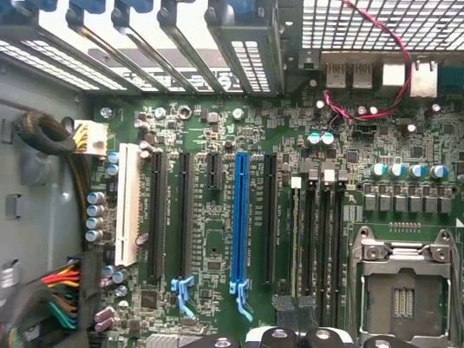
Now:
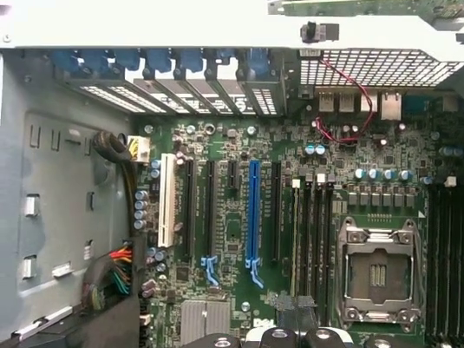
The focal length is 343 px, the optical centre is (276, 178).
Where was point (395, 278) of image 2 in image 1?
[427, 306]
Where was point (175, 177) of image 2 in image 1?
[140, 175]
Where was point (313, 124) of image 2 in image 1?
[318, 105]
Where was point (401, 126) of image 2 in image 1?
[435, 107]
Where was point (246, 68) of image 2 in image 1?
[221, 4]
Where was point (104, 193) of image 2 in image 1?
[39, 195]
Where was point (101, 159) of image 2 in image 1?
[30, 149]
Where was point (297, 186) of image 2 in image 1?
[298, 185]
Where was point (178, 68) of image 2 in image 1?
[117, 8]
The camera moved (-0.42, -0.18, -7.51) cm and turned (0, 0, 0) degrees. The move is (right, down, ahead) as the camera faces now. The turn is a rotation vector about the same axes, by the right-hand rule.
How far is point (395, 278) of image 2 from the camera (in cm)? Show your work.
In image 1: (427, 306)
Lens distortion: small
With the camera's turn undone = (427, 306) rotated by (0, 0, 0) degrees = (427, 306)
Disparity in x = 427 - 395 = 32 px
Pixels from centre = 427 - 276 = 151 px
Depth = (focal length * move right - pixels from centre * move ahead) / disparity = (343 * (-0.42) - 151 * (-7.51)) / 32 = (-144.06 - (-1134.01)) / 32 = 989.95 / 32 = 30.9 cm
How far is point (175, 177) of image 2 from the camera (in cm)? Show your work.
In image 1: (140, 175)
Lens distortion: small
With the camera's turn undone = (140, 175) rotated by (0, 0, 0) degrees = (140, 175)
Disparity in x = 140 - 175 = -35 px
Pixels from centre = 140 - 276 = -136 px
Depth = (focal length * move right - pixels from centre * move ahead) / disparity = (343 * (-0.42) - (-136) * (-7.51)) / (-35) = (-144.06 - 1021.36) / (-35) = -1165.42 / (-35) = 33.3 cm
